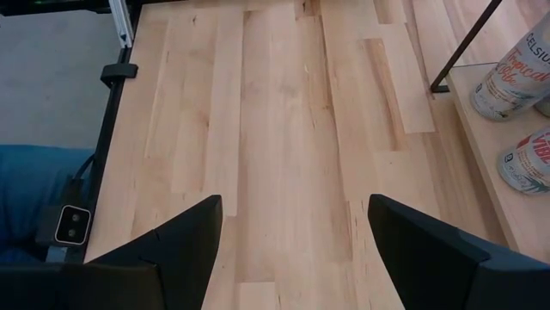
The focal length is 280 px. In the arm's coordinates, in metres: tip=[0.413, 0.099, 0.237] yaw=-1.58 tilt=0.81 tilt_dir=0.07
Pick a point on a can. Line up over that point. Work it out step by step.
Can: pixel (524, 160)
Where the gripper would land: (301, 261)
Offset right in the picture ≈ 0.223 m
Offset up in the picture ≈ 0.084 m
Picture right, in the arm's axes = (cos(yaw), sin(yaw)) = (cos(-1.58), sin(-1.58)) = (-0.009, -1.000)
Picture up, in the arm's axes = (-sin(yaw), cos(yaw)) = (1.000, -0.009)
Move = offset right × picture right + offset up × picture up = 0.223 × (-0.009, -1.000) + 0.084 × (1.000, -0.009) = (0.082, -0.224) m
Goal = tip + move = (0.413, 0.099) + (0.082, -0.224) = (0.495, -0.125) m
Length of the move = √(0.082² + (-0.224)²) = 0.239 m
Lined up already (within 0.02 m)? 0.239 ≥ 0.02, so no
